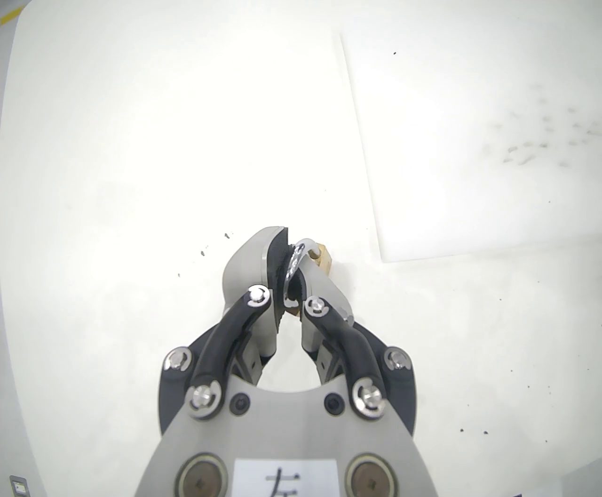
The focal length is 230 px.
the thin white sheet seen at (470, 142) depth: 16 cm
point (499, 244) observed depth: 16 cm
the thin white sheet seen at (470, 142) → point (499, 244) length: 8 cm
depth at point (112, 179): 18 cm
